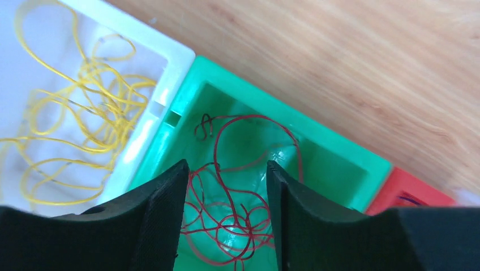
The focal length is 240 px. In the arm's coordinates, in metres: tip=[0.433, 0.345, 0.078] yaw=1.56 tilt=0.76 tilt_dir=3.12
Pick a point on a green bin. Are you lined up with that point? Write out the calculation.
Green bin: at (317, 135)
Where the gripper would land, going straight down: (230, 150)
Offset right in the picture ≈ 0.048 m
Offset up in the picture ≈ 0.021 m
Picture right, in the arm's axes = (cos(yaw), sin(yaw)) = (cos(1.56), sin(1.56)) = (0.011, 1.000)
Picture up, in the arm's axes = (-sin(yaw), cos(yaw)) = (-1.000, 0.011)
Move = offset right · picture right + offset up · picture up = 0.048 · (0.011, 1.000) + 0.021 · (-1.000, 0.011) = (-0.020, 0.048) m
New position = tip + move = (0.433, 0.345) + (-0.020, 0.048) = (0.413, 0.393) m
Distance to move = √((-0.020)² + 0.048²) = 0.052 m
Lined up (within 0.02 m)? 0.052 ≥ 0.02, so no
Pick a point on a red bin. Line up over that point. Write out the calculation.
Red bin: at (407, 189)
Where the gripper would land, going straight down: (230, 150)
Offset right in the picture ≈ 0.098 m
Offset up in the picture ≈ -0.009 m
Picture right, in the arm's axes = (cos(yaw), sin(yaw)) = (cos(1.56), sin(1.56)) = (0.011, 1.000)
Picture up, in the arm's axes = (-sin(yaw), cos(yaw)) = (-1.000, 0.011)
Move = offset right · picture right + offset up · picture up = 0.098 · (0.011, 1.000) + (-0.009) · (-1.000, 0.011) = (0.010, 0.098) m
New position = tip + move = (0.433, 0.345) + (0.010, 0.098) = (0.443, 0.443) m
Distance to move = √(0.010² + 0.098²) = 0.099 m
Already lined up (within 0.02 m)? 0.099 ≥ 0.02, so no
